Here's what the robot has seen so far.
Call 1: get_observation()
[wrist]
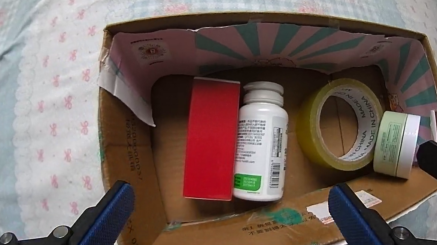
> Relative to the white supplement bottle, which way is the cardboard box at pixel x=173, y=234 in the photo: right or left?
left
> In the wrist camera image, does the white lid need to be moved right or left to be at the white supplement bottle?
left
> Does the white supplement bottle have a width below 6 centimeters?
yes
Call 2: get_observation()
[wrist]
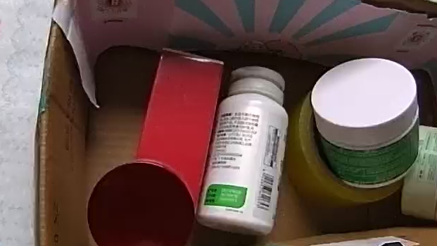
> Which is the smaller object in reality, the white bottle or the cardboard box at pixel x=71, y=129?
white bottle
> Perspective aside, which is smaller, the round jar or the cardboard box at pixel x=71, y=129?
round jar
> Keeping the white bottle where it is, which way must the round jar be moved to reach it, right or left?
left
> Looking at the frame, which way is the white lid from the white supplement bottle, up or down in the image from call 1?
up
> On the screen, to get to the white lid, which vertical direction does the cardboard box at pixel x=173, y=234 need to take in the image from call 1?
up
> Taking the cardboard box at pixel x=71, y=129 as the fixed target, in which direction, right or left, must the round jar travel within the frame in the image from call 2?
left
